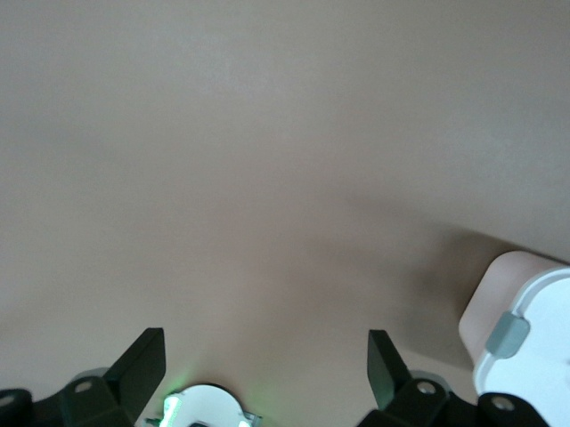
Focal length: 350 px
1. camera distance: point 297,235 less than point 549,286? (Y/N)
N.
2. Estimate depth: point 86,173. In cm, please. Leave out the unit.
61.3
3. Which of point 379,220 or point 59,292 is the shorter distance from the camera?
point 379,220
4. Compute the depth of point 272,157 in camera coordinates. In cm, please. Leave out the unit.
57.9
